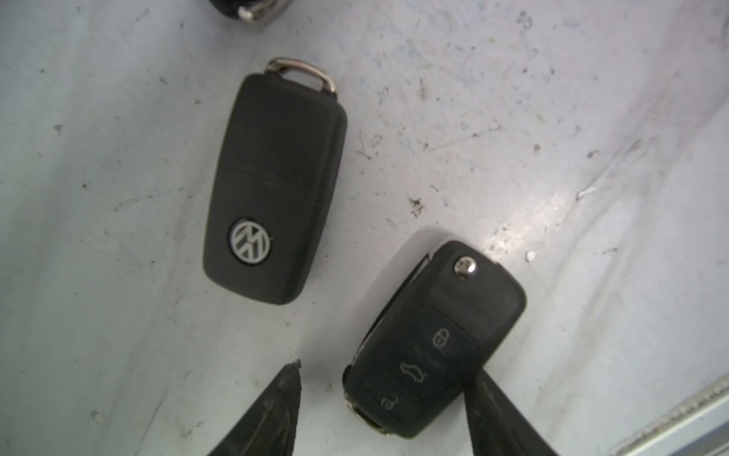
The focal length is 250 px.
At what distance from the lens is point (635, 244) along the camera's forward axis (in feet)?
0.271

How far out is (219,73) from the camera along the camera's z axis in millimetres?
81

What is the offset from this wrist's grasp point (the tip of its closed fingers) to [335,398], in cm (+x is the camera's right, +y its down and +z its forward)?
(-1.4, 1.1, 0.3)

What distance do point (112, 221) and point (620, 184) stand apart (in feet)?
0.564

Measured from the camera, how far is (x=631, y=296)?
0.280ft

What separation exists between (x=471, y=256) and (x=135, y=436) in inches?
5.92

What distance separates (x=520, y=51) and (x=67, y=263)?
17.0 cm

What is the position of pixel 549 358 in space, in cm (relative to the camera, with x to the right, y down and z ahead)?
(6.4, 4.4, 9.0)

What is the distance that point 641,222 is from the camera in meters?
0.081

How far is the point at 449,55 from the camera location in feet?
0.252

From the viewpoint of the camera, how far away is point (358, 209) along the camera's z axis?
8.6cm

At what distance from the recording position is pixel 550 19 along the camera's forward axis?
7.4 cm

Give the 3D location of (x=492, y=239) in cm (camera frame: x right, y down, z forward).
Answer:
(4.1, 0.4, 8.5)

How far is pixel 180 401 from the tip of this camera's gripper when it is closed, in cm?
7.8

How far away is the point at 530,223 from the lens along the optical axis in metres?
0.083

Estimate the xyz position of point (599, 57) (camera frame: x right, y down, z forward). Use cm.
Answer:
(6.7, -4.7, 7.5)

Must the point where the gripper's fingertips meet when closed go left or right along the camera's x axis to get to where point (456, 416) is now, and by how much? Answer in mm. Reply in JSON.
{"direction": "right", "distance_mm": 32}

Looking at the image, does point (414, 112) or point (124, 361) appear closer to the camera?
point (414, 112)

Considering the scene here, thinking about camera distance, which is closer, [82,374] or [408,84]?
[408,84]

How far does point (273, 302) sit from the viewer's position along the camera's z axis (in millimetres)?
78

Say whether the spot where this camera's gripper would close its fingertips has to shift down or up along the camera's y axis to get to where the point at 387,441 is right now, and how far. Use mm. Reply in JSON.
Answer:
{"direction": "down", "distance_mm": 28}

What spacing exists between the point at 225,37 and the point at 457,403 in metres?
0.142

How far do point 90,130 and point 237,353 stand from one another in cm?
8.8

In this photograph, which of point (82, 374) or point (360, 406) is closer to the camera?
point (360, 406)

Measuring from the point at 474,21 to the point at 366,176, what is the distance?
53mm
